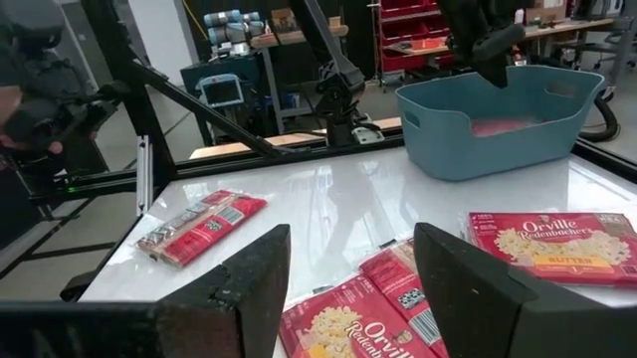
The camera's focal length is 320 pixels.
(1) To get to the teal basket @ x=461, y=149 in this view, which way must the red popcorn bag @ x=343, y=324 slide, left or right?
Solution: right
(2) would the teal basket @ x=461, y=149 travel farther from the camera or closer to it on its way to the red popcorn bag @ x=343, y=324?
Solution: closer
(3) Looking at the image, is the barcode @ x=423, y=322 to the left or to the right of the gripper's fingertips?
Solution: right
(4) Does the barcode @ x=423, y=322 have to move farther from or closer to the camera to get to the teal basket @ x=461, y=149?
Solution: farther
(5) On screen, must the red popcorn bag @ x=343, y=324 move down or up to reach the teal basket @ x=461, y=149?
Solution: up
